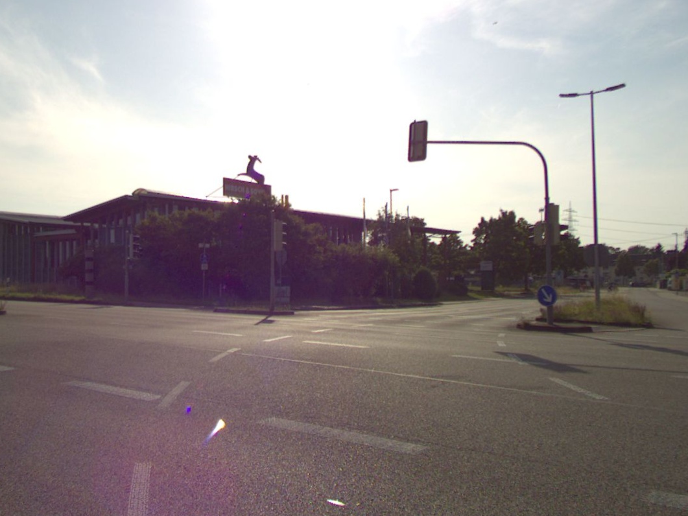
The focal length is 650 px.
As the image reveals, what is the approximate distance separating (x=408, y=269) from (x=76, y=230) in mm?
36085

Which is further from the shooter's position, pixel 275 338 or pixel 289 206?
pixel 289 206

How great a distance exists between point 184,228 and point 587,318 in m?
21.7

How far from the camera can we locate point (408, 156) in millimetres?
22153

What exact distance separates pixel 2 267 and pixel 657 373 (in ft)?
233

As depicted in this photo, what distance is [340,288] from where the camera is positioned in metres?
41.4

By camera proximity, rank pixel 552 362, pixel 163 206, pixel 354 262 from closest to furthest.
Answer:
pixel 552 362, pixel 354 262, pixel 163 206

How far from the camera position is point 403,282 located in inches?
2186

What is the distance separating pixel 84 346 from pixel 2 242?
65921 millimetres

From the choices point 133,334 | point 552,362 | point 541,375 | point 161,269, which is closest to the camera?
point 541,375

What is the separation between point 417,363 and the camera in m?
9.78

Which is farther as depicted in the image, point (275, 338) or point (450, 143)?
point (450, 143)

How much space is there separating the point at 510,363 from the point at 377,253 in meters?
36.7

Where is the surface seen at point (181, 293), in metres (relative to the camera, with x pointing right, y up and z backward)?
(-9.41, -2.01, -36.60)

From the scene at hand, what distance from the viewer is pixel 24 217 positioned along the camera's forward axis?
229 feet

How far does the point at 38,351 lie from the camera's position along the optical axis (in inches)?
398

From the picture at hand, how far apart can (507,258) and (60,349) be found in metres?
77.9

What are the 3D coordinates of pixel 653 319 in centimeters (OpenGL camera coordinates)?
(1057, -210, -2501)

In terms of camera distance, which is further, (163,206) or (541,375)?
(163,206)

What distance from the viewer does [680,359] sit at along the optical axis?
11.9 meters

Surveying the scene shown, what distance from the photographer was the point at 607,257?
27845 millimetres

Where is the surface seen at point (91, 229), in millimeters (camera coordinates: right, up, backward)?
(-24107, 2603, -58909)

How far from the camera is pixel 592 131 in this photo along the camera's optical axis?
28.0m
